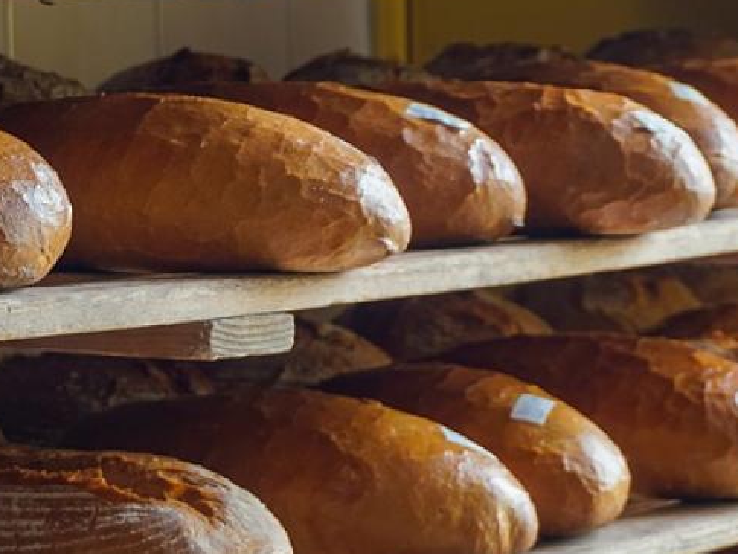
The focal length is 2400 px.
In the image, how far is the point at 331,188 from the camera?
8.25 feet

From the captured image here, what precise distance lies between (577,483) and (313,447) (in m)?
0.35

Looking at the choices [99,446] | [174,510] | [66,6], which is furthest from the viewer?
[66,6]

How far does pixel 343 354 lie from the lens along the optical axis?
3.43 m

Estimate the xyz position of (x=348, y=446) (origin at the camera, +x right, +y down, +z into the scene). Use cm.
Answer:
(-2, 19, 274)

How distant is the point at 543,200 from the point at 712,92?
68 centimetres

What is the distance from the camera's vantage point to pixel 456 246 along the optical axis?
9.28 feet

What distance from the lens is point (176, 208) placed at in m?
2.48

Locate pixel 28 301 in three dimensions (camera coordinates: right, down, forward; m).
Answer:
(-0.32, 0.02, 2.23)

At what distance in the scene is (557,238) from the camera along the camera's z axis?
2958 mm

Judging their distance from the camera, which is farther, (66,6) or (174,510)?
(66,6)

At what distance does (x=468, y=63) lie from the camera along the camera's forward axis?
12.1ft

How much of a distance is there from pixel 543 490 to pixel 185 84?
26.3 inches

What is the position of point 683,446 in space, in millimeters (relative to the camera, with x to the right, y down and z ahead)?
(402, 216, 3127)

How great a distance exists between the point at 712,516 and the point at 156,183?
3.28ft

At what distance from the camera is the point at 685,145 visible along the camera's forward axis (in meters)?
3.02

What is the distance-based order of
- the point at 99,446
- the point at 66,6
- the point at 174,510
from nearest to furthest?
the point at 174,510 < the point at 99,446 < the point at 66,6

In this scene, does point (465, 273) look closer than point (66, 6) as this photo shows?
Yes

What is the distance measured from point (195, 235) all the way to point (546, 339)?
986 millimetres

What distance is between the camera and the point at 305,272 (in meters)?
2.54

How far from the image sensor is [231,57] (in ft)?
11.4

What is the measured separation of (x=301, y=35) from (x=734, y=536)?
1.35 m
